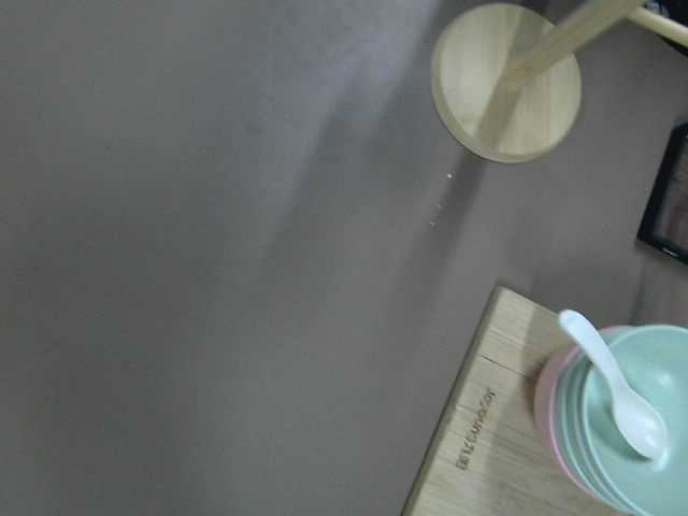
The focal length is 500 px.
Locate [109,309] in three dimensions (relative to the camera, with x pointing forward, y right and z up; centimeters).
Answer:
(36.9, -17.5, -3.9)

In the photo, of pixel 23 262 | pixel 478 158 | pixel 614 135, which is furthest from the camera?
pixel 614 135

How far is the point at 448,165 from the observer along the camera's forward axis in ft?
1.46

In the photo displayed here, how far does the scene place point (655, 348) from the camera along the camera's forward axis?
0.37 metres

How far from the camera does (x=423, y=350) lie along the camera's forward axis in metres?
0.42

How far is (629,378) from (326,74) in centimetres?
35.0

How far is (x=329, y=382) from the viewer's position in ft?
1.31

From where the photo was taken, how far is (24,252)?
360 mm

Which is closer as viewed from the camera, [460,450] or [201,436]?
[201,436]

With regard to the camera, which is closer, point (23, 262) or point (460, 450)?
point (23, 262)

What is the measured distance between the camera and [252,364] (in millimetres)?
387

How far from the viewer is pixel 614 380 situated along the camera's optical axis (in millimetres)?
345

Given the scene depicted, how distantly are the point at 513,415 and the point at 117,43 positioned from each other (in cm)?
44.3

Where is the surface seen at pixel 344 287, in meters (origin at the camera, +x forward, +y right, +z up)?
(0.410, -0.001, -0.026)

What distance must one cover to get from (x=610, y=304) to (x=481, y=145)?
194 millimetres

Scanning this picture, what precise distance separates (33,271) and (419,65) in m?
0.36

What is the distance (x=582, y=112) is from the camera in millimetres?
482

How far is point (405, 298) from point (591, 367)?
0.486 feet

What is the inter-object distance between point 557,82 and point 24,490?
548 mm

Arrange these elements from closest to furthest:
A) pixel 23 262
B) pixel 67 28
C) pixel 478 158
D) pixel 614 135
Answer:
pixel 23 262 → pixel 67 28 → pixel 478 158 → pixel 614 135

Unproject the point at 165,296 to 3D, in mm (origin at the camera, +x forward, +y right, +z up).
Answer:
(378, -137, -30)

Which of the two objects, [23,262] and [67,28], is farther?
[67,28]

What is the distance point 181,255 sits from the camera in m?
0.38
